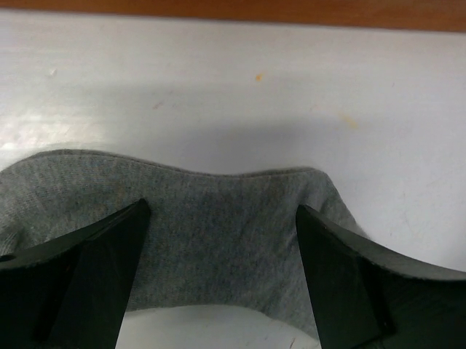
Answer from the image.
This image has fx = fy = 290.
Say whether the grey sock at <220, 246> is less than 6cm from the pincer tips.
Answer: yep
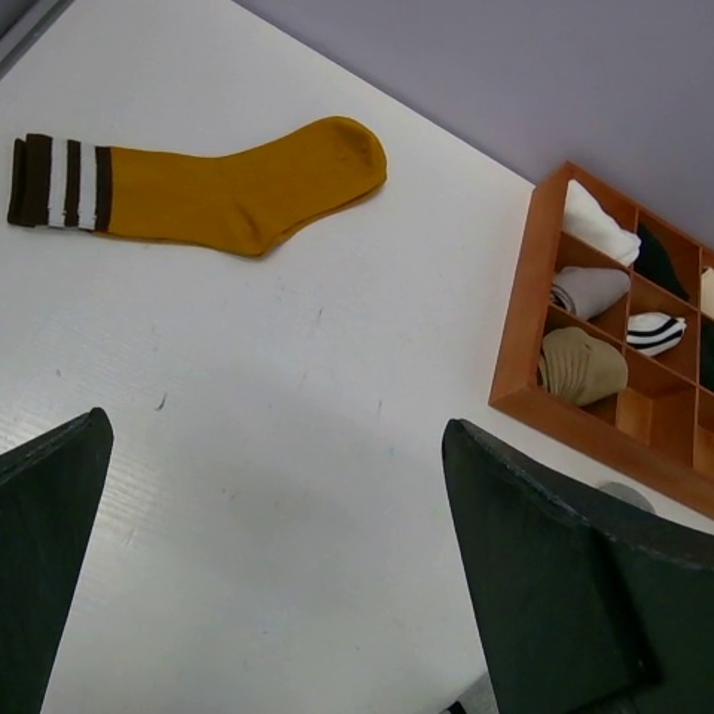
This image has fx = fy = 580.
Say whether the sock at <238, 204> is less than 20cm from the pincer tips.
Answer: nope
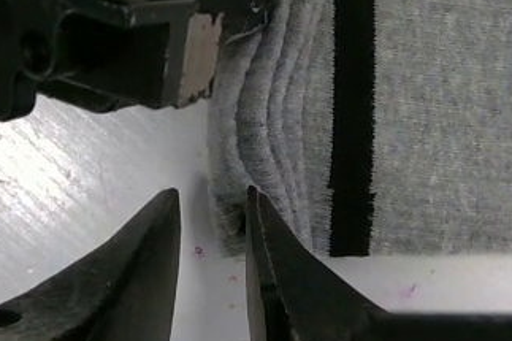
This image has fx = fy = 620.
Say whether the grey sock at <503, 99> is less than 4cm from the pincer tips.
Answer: nope
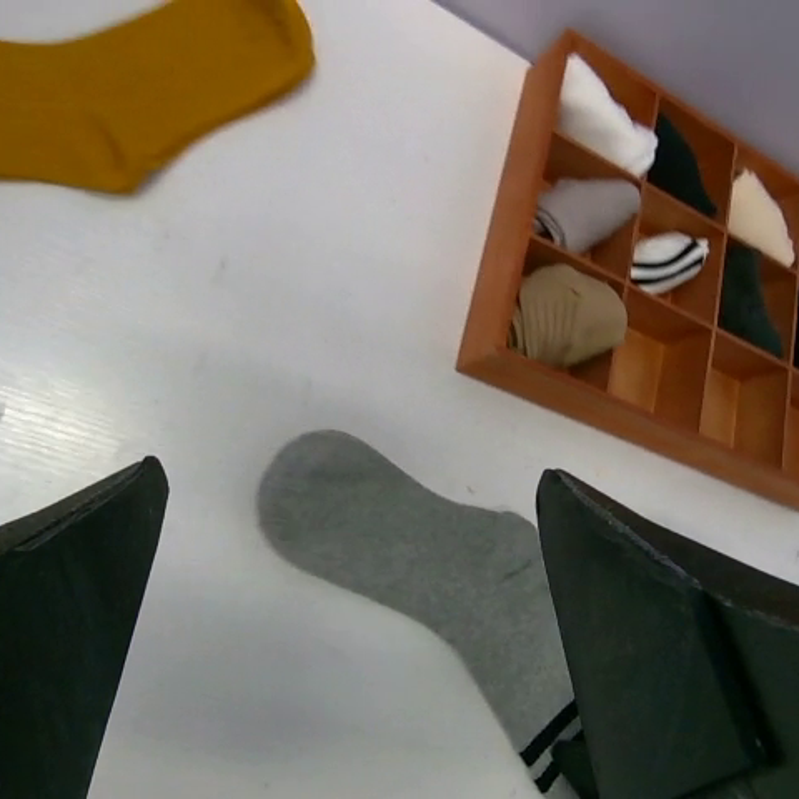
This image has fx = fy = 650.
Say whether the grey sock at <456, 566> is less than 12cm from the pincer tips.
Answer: nope
